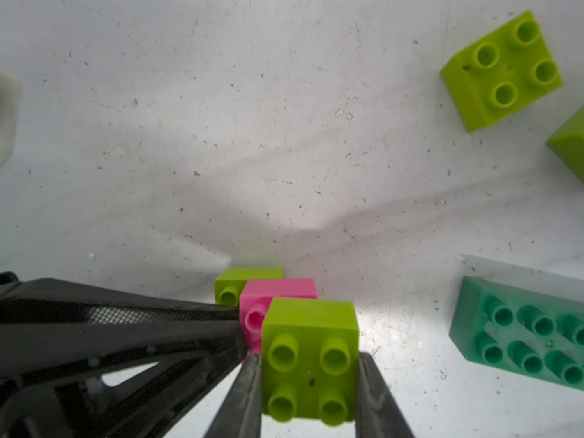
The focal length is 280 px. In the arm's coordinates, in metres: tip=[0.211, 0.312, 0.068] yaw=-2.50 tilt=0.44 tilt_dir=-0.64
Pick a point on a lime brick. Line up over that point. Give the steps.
Lime brick: pixel (503, 71)
Going straight down, the gripper lands at: (314, 368)
Error right in the picture ≈ 0.073 m
Error up in the picture ≈ 0.103 m
Picture right, in the arm's axes = (cos(yaw), sin(yaw)) = (cos(-2.50), sin(-2.50)) = (-0.801, -0.598)
Picture up, in the arm's axes = (-sin(yaw), cos(yaw)) = (0.598, -0.801)
Move = error right × picture right + error up × picture up = 0.073 × (-0.801, -0.598) + 0.103 × (0.598, -0.801) = (0.003, -0.126) m
Goal = tip + move = (0.211, 0.312) + (0.003, -0.126) = (0.214, 0.186) m
Distance to move = √(0.003² + (-0.126)²) = 0.126 m
Lined up already (within 0.02 m)? 0.126 ≥ 0.02, so no
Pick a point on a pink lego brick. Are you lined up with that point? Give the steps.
Pink lego brick: pixel (261, 290)
Going straight down, the gripper lands at: (314, 368)
Error right in the picture ≈ -0.024 m
Error up in the picture ≈ 0.019 m
Picture right, in the arm's axes = (cos(yaw), sin(yaw)) = (cos(-2.50), sin(-2.50)) = (-0.801, -0.598)
Picture up, in the arm's axes = (-sin(yaw), cos(yaw)) = (0.598, -0.801)
Move = error right × picture right + error up × picture up = -0.024 × (-0.801, -0.598) + 0.019 × (0.598, -0.801) = (0.031, -0.001) m
Goal = tip + move = (0.211, 0.312) + (0.031, -0.001) = (0.242, 0.311) m
Distance to move = √(0.031² + (-0.001)²) = 0.031 m
Lined up (within 0.02 m)? 0.031 ≥ 0.02, so no
